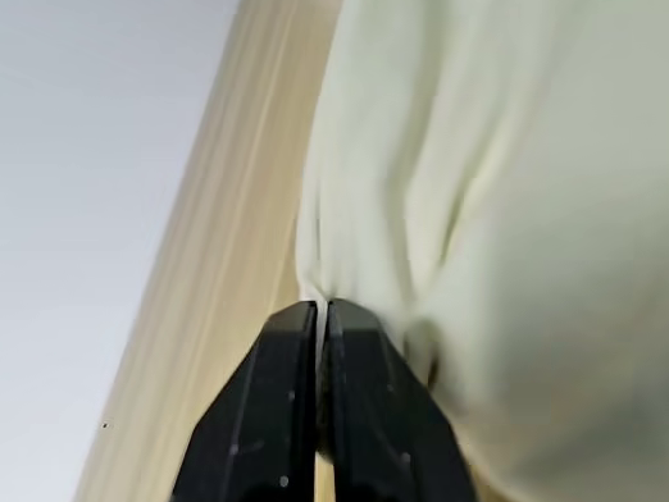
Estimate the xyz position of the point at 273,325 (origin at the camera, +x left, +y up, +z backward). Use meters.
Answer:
(0.012, -0.015, -0.076)

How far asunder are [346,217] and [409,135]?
0.097 ft

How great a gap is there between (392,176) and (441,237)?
0.023m

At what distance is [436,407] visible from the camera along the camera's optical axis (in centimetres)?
6.0

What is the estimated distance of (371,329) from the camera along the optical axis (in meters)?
0.072

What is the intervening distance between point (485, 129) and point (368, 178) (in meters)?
0.031

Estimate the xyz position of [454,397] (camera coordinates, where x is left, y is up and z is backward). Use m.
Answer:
(-0.023, -0.029, -0.076)

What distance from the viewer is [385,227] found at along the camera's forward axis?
0.330 ft

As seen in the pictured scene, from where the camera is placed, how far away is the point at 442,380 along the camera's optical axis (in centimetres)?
7.7

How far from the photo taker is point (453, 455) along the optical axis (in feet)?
0.189

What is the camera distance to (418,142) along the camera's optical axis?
111 mm

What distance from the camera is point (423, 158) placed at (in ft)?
0.357

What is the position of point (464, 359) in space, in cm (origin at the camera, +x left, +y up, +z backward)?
(-2.5, -2.1, -7.7)

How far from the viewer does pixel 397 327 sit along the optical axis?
0.082 m

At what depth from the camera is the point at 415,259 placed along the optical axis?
0.096m
